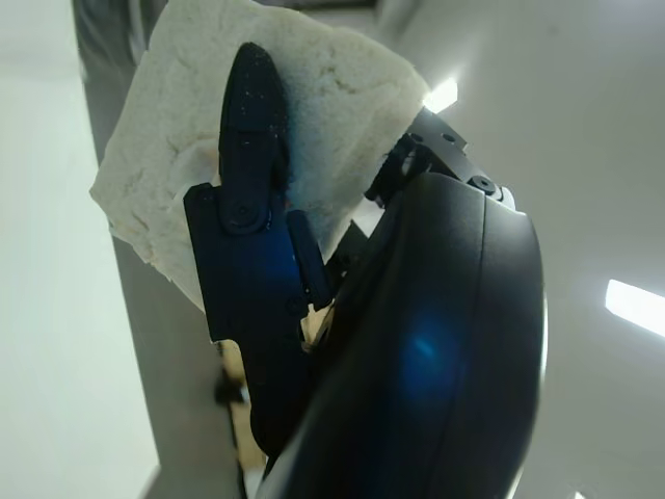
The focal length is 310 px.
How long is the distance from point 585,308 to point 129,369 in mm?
2668

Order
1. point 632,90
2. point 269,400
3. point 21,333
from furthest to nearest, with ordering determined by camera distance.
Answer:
point 632,90 > point 21,333 > point 269,400

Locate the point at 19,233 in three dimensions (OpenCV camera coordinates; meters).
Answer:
(-0.361, -0.013, 0.365)

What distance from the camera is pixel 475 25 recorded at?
2619mm

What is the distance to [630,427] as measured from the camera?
1879mm

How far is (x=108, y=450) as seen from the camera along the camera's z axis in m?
0.483

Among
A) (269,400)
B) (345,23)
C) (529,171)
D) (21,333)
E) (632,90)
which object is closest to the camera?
(269,400)

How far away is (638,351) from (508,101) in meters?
1.918

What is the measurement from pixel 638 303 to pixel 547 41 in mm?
1762

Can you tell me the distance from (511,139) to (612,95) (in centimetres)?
71.4

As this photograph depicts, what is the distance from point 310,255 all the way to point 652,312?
256.3cm

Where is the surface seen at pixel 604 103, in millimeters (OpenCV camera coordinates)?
(1682, -836, 1812)

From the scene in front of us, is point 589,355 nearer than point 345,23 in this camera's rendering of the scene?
Yes

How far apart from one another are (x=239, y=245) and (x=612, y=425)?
296.2 centimetres

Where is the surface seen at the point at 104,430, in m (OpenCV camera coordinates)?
(-0.338, 0.291, 0.479)

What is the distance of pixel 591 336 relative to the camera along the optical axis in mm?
2096

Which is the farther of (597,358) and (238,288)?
(597,358)

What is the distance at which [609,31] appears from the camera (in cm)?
171.3

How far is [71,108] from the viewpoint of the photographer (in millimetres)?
475

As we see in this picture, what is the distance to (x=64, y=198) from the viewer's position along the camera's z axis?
447 millimetres

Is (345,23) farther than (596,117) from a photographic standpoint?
Yes

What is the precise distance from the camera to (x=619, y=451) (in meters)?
1.939

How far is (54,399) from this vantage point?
391 millimetres
